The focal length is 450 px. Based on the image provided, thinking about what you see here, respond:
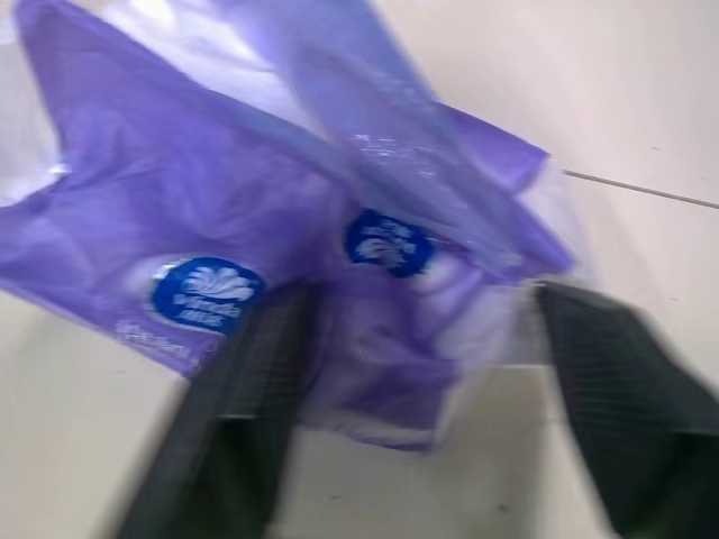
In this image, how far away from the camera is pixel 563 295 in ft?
0.287

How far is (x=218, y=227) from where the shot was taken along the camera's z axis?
3.56 inches

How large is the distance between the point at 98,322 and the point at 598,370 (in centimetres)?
9.2

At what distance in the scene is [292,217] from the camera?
94 millimetres

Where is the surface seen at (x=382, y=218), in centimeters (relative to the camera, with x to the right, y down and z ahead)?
(0.6, -1.1, 9.7)

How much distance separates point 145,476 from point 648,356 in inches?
2.97

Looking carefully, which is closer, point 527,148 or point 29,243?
point 29,243

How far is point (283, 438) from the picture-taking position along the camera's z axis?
70 mm

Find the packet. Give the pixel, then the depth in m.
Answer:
[281,247], 0.093 m

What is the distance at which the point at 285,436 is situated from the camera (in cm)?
7.1

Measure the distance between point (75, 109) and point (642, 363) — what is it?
11.5 cm

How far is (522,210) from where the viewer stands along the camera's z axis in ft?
0.355

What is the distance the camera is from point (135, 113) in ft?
0.299

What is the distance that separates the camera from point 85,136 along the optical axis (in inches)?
3.57

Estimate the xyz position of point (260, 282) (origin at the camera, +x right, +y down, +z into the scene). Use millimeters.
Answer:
(-19, 3, 90)

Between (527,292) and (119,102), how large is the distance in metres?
0.095
